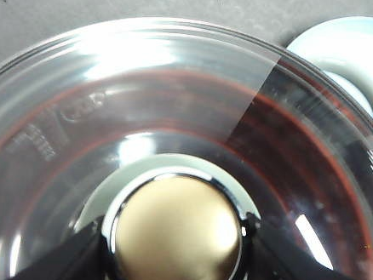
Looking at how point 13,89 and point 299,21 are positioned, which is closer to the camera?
point 13,89

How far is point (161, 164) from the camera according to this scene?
0.436ft

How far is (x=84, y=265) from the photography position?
0.097 metres

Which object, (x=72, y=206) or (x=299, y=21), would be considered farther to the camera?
(x=299, y=21)

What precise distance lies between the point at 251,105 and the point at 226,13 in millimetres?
225

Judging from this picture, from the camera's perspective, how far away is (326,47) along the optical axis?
0.380m

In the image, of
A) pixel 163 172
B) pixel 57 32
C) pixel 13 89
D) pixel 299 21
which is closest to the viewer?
pixel 163 172

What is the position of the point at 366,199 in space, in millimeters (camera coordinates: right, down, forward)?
(81, 27, 177)

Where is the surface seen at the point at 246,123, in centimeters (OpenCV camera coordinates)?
(3.0, -0.8, 19.3)

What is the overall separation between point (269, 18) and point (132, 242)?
33.7cm

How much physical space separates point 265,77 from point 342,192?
65 millimetres

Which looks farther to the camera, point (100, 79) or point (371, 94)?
point (371, 94)

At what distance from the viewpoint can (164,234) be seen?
0.108m

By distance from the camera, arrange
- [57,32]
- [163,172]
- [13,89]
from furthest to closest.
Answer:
[57,32] > [13,89] > [163,172]

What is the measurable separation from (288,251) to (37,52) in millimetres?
141

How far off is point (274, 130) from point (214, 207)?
0.090 m

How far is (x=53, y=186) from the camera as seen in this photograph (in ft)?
0.607

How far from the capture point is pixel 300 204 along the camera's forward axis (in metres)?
0.188

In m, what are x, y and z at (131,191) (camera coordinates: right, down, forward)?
(-0.016, 0.015, 0.112)

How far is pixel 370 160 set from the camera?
177 millimetres

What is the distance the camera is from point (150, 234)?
107 mm

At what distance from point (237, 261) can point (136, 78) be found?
0.109 m

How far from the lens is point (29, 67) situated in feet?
0.580
